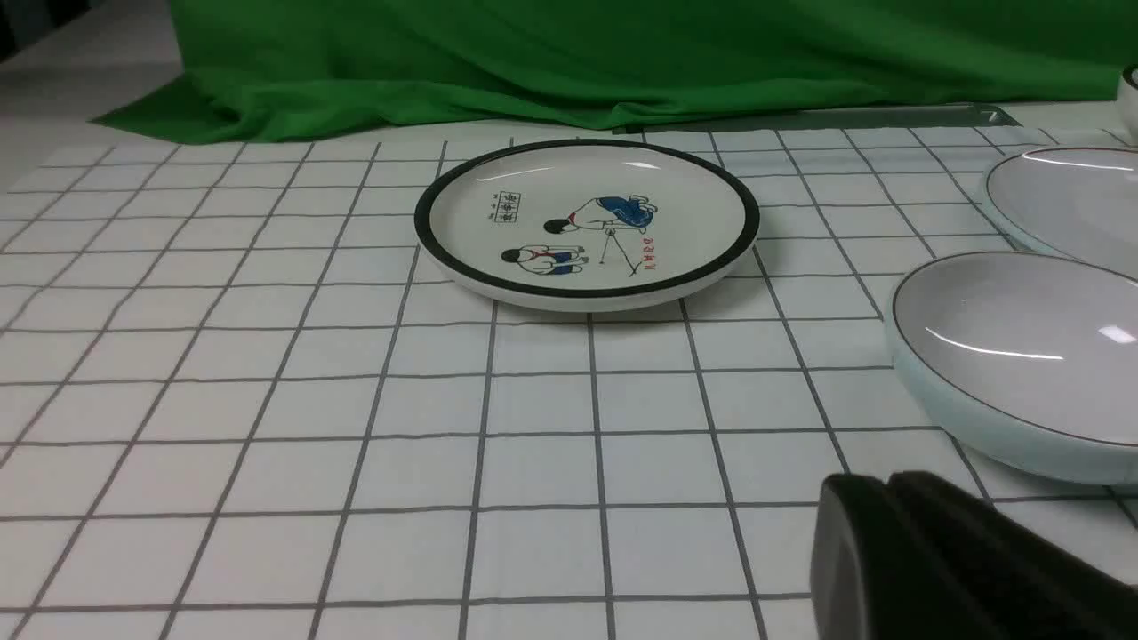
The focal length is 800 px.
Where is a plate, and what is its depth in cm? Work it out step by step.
Pixel: (571, 225)
Edges: (415, 226), (758, 226)
Apparent size = 758 - 415 = 343 px
Actual size: about 18.5 cm
Depth = focal length * actual size / apparent size = 800 * 18.5 / 343 = 43.1 cm
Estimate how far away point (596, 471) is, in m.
0.32
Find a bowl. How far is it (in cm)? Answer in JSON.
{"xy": [1009, 323], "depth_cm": 38.3}
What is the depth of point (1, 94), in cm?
69.6
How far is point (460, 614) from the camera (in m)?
0.26
